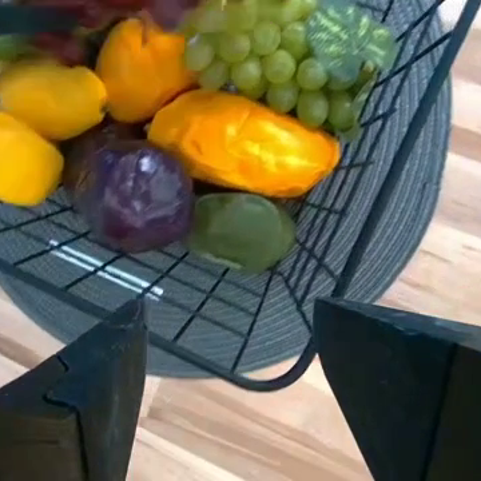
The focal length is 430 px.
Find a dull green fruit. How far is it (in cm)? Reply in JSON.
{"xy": [241, 230], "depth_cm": 26.1}
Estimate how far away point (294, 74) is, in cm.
24.1
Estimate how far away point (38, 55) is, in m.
0.256
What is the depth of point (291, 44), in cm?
23.0
